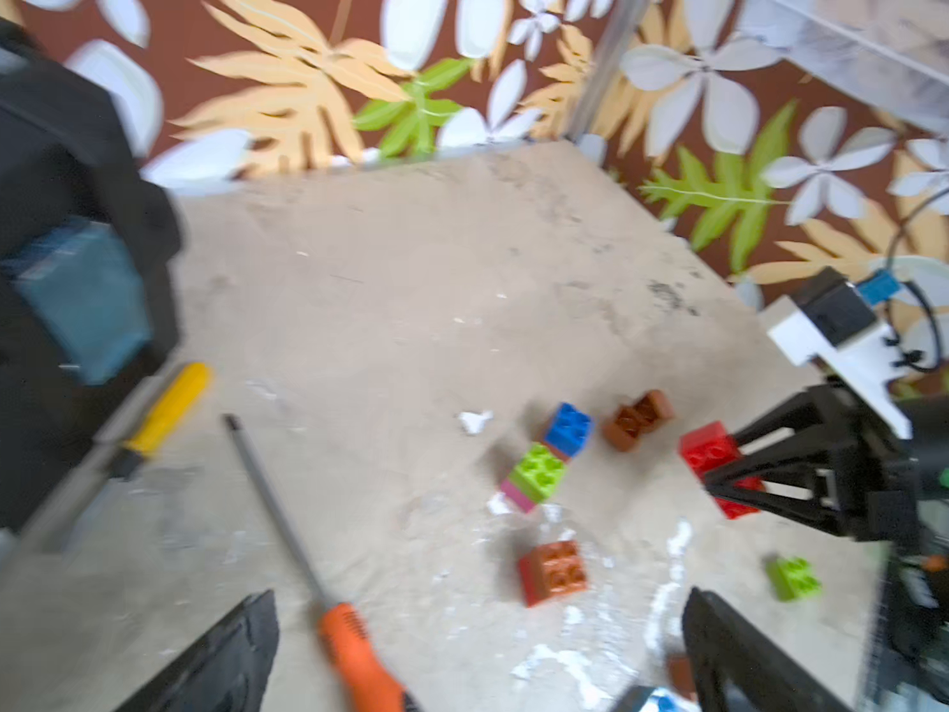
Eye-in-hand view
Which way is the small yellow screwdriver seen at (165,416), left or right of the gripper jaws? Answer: left
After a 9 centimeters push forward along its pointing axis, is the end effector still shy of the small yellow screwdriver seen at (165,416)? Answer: Yes.
